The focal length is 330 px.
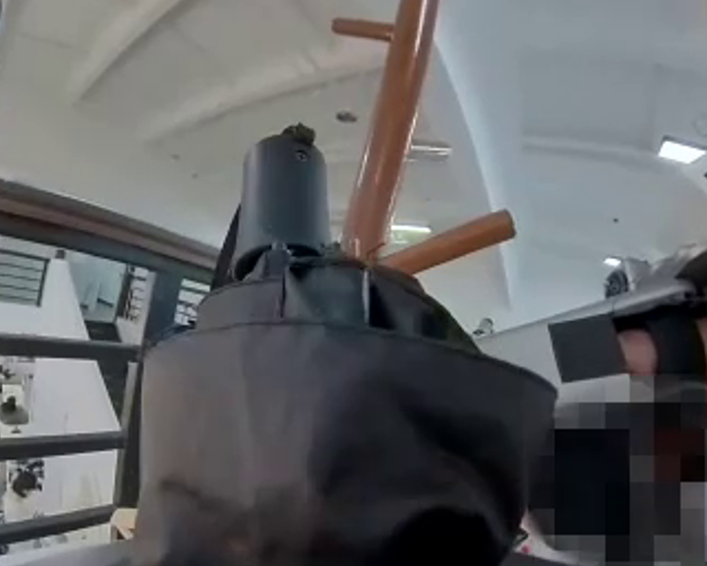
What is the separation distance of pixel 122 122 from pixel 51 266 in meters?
2.820

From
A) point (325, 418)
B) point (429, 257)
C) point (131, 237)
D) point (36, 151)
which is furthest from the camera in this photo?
point (36, 151)

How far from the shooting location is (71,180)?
4.495 metres

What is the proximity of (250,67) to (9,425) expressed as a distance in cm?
619.9

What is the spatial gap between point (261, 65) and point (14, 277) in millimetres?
4956

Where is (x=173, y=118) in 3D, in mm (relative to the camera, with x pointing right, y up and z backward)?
(-2768, 2844, -4951)

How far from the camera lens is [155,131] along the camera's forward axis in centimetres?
527.1

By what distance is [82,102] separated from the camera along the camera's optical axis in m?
4.348

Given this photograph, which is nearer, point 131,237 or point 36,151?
point 131,237

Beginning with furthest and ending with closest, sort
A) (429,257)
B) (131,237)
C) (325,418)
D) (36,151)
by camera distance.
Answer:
1. (36,151)
2. (131,237)
3. (429,257)
4. (325,418)

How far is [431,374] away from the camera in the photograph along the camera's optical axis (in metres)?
0.070

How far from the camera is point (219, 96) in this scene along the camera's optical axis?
4.473m

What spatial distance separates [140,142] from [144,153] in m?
0.222

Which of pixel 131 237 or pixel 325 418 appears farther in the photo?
pixel 131 237

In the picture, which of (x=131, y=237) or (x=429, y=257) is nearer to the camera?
(x=429, y=257)

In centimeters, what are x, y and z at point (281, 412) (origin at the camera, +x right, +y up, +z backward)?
(-1.4, -2.5, -6.1)

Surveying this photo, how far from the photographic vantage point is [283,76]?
13.112 feet

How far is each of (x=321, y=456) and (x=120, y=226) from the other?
0.596 metres

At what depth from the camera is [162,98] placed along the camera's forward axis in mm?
4520

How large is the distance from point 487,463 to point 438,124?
2.322 m

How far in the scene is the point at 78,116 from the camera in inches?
170.38

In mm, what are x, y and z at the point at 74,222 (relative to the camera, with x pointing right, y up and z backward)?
(-425, 121, -425)

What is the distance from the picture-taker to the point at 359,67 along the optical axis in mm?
3680
